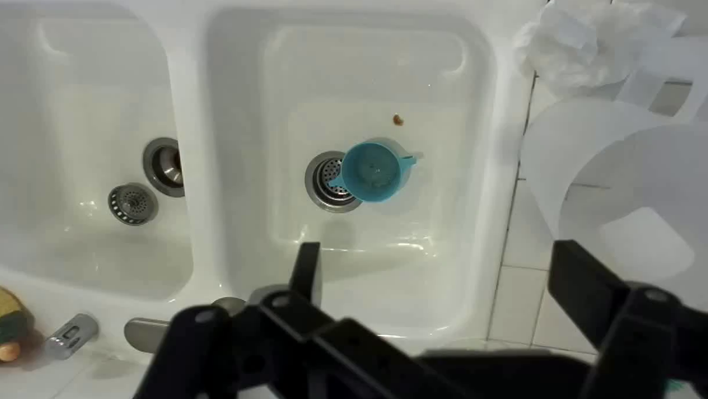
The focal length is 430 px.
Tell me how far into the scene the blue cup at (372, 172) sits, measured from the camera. 695 millimetres from the camera.
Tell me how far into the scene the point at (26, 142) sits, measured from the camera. 757 millimetres from the camera.
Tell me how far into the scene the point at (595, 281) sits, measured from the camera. 130 millimetres from the camera.
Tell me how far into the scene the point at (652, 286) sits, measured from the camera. 120 millimetres from the camera.
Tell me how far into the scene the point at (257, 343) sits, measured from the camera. 112 millimetres from the camera.
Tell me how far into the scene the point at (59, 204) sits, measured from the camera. 818 millimetres from the camera.
